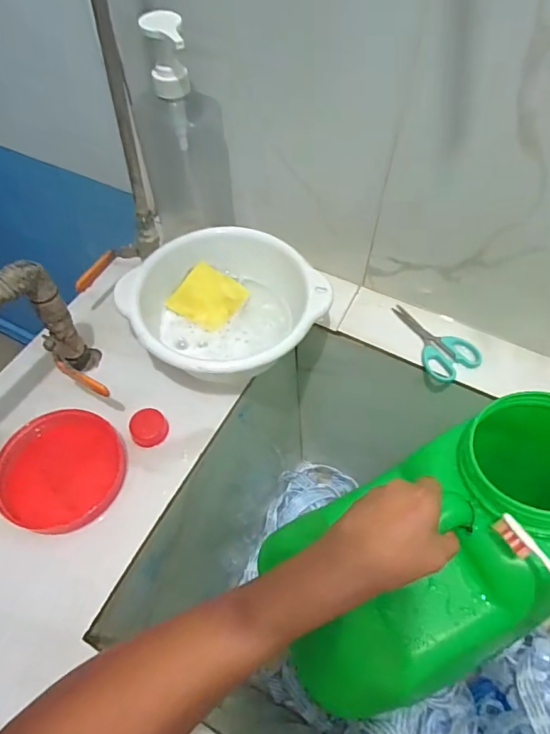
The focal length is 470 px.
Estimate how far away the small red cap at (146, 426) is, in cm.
50.6
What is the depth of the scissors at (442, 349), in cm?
57.5
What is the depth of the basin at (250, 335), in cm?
53.5
